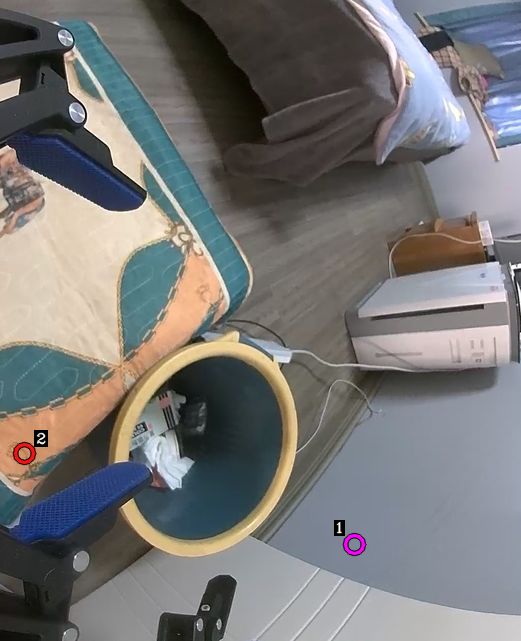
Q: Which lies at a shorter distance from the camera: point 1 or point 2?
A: point 2
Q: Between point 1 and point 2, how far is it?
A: 63.4 cm
